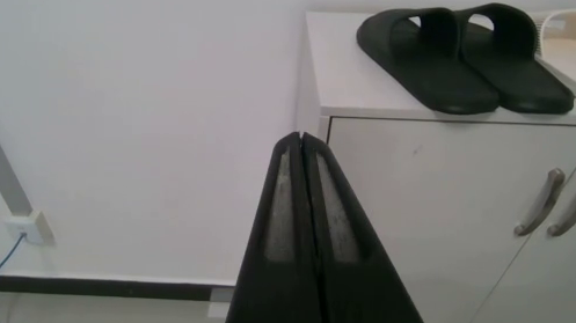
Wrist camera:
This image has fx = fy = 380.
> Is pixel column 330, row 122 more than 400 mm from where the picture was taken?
Nope
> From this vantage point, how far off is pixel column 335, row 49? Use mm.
362 mm
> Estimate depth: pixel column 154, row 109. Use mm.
533 mm
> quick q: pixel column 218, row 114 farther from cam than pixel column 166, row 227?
Nope
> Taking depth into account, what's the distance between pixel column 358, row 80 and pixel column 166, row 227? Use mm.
499 mm
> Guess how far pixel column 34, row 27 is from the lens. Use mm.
457 mm
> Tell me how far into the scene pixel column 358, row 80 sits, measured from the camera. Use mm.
310 mm
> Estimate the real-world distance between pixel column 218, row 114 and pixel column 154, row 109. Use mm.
91 mm
